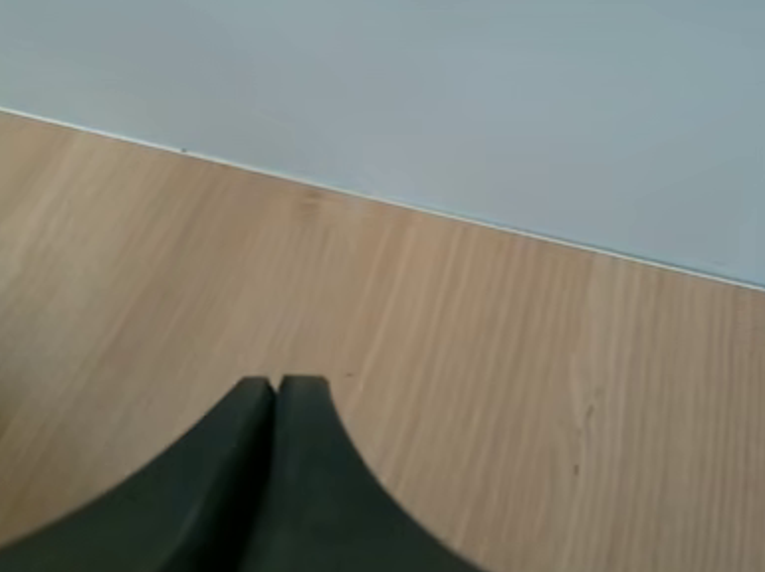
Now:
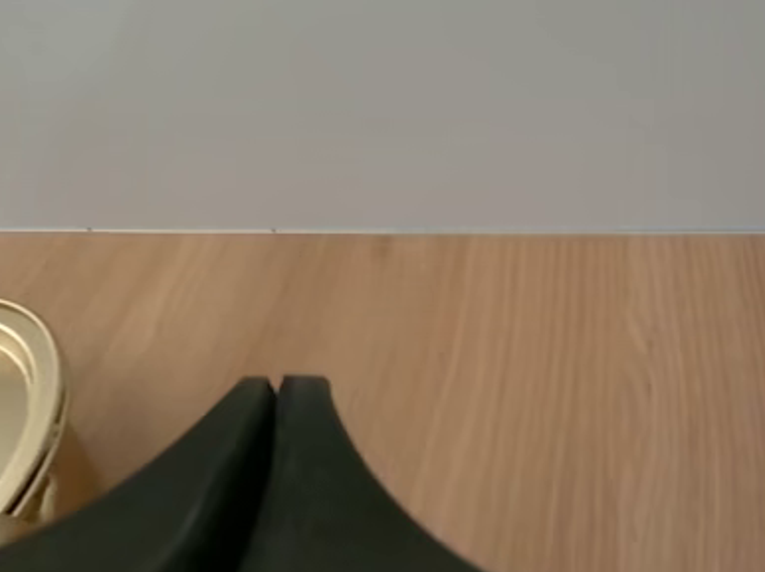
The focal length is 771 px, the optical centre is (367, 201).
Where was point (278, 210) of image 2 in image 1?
[190, 132]
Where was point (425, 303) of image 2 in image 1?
[343, 295]
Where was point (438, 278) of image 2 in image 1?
[365, 262]
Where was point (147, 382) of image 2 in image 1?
[1, 333]
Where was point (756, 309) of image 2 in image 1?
[719, 390]
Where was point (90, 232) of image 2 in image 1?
out of view
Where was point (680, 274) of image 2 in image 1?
[644, 321]
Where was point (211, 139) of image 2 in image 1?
[111, 39]
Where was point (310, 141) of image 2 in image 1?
[235, 70]
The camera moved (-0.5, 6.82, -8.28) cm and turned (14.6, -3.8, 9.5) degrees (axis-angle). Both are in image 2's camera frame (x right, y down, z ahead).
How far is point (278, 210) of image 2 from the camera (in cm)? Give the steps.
Match in image 1: (190, 132)
Lens distortion: small
With the camera's turn undone = (190, 132) rotated by (-14.6, 3.8, -9.5) degrees = (248, 355)
Disparity in y = 355 - 210 = 145 px
Pixels from centre = 355 - 201 = 154 px
Depth = (focal length × move down - pixels from centre × move ahead) / disparity = (771 × 6.82 - 154 × (-8.28)) / 145 = (5258.22 - (-1275.12)) / 145 = 6533.34 / 145 = 45.1 cm
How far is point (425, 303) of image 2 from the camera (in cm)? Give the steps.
Match in image 1: (343, 295)
Lens distortion: small
With the camera's turn undone = (343, 295) rotated by (-14.6, 3.8, -9.5) degrees = (428, 503)
Disparity in y = 503 - 303 = 200 px
Pixels from centre = 503 - 201 = 302 px
Depth = (focal length × move down - pixels from centre × move ahead) / disparity = (771 × 6.82 - 302 × (-8.28)) / 200 = (5258.22 - (-2500.56)) / 200 = 7758.78 / 200 = 38.8 cm
